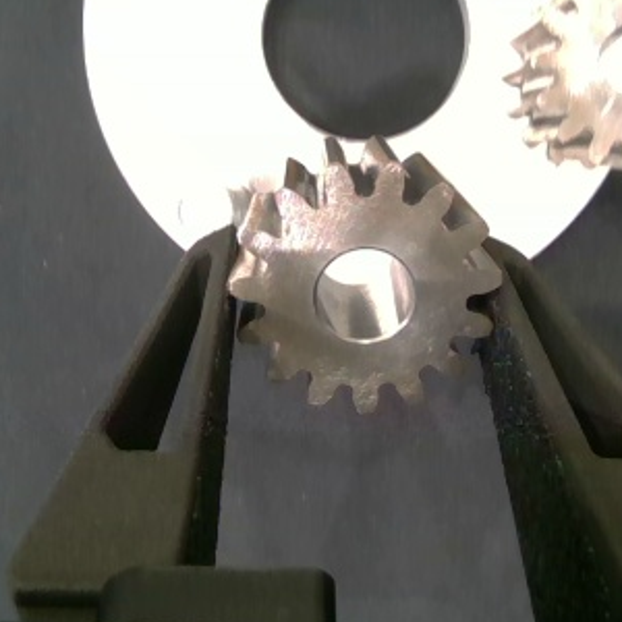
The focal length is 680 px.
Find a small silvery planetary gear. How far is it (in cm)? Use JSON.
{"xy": [363, 270], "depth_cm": 11.1}
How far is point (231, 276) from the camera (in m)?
0.104
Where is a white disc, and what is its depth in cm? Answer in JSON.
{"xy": [206, 131], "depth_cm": 17.0}
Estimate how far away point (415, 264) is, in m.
0.101
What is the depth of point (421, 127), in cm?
16.8
